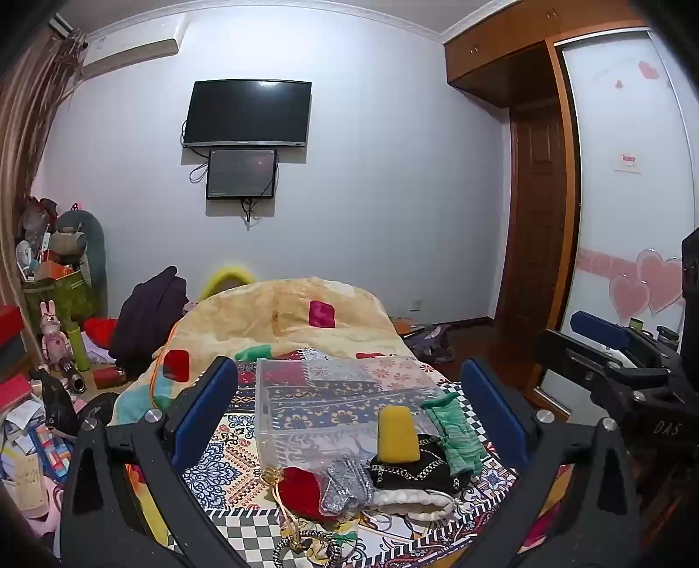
what depth is point (541, 113) at
Measure in centimetres. 144 centimeters
what depth is point (386, 76) at
Measure in centimetres. 145 centimeters
what depth is point (300, 246) at
Measure in centimetres. 159 centimeters
what depth is point (407, 109) at
Measure in centimetres. 156 centimeters
